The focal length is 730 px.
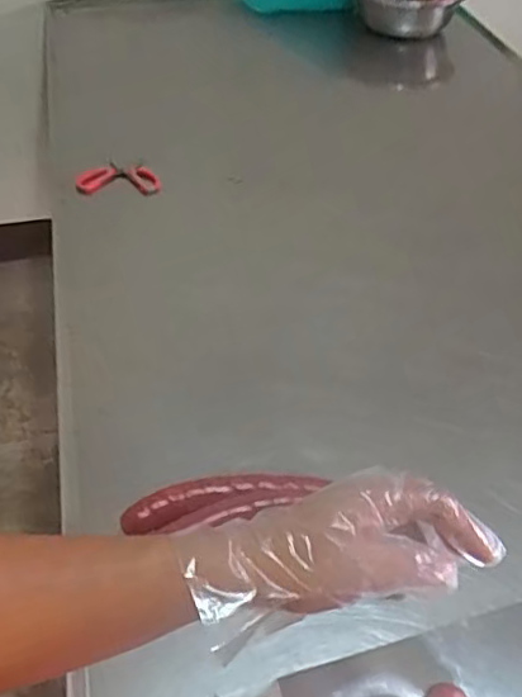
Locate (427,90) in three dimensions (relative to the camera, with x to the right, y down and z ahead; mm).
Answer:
(386, -595, 1703)

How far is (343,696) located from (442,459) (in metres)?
0.336

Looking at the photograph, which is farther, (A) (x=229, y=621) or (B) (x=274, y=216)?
(B) (x=274, y=216)

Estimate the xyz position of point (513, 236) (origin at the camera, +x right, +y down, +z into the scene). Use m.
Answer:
(0.452, -0.200, 1.300)

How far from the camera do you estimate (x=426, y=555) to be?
1.458ft

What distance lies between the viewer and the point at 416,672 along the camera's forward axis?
0.559m

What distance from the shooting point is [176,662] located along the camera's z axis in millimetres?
650

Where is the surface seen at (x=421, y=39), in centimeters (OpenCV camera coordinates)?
(36.7, -70.4, 168.9)

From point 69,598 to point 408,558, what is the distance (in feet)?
0.670

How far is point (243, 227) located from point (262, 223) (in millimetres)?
32

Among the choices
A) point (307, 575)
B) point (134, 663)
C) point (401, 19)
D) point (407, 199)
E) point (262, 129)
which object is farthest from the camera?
point (401, 19)

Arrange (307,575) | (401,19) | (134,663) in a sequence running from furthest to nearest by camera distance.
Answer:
(401,19)
(134,663)
(307,575)

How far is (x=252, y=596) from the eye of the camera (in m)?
0.420

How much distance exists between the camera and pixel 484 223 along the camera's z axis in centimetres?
131.8

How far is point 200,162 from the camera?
1124 mm

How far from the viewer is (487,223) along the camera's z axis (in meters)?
1.320

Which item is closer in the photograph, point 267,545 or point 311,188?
point 267,545

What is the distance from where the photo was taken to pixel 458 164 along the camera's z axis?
145.7 centimetres

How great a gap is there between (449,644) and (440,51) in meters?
1.599

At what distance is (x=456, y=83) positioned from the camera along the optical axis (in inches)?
68.95

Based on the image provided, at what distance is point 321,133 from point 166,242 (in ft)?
1.009

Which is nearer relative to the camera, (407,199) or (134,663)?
(134,663)

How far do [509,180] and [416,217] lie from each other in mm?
273
